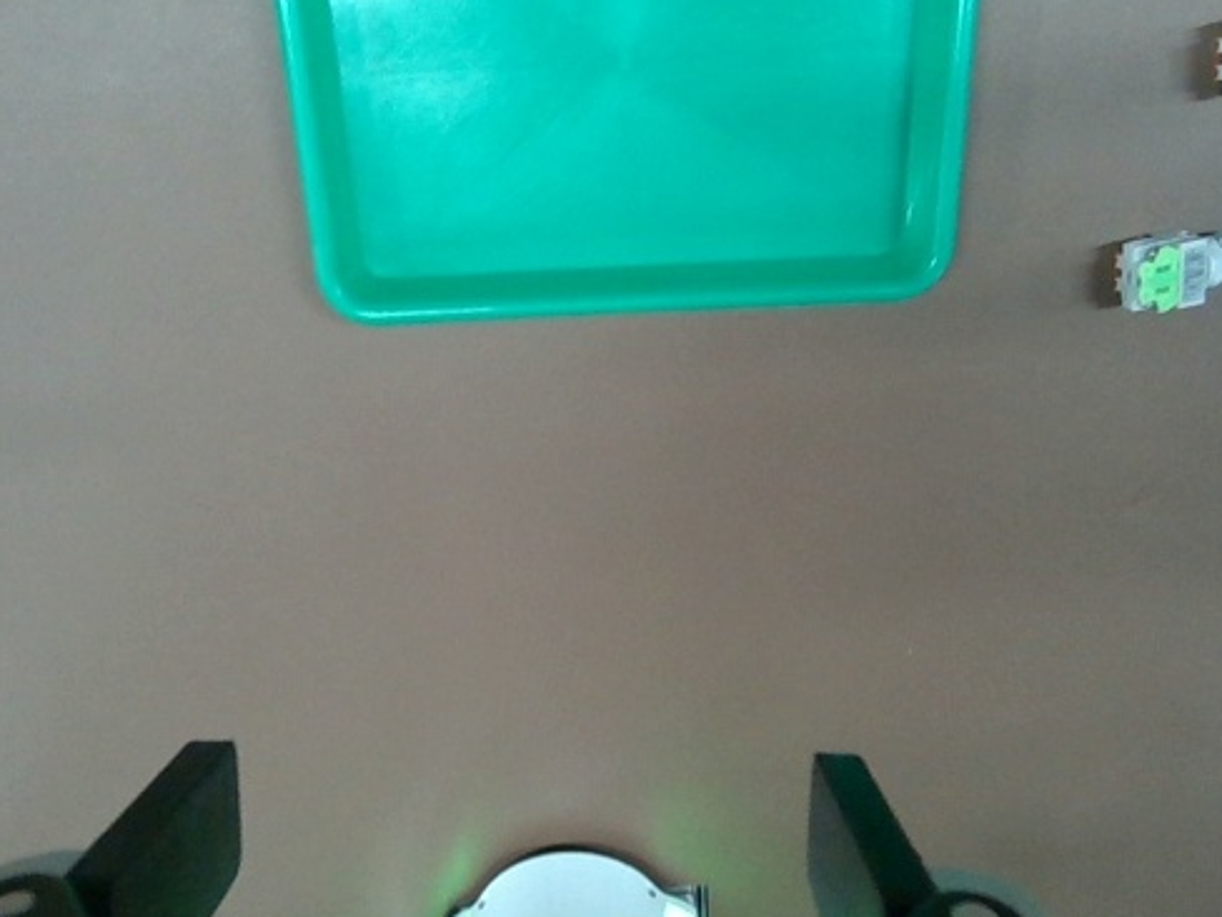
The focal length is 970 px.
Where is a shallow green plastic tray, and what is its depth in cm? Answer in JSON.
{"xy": [632, 294], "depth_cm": 52.3}
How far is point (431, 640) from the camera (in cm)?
63.1
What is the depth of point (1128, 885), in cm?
72.7
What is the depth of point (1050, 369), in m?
0.566
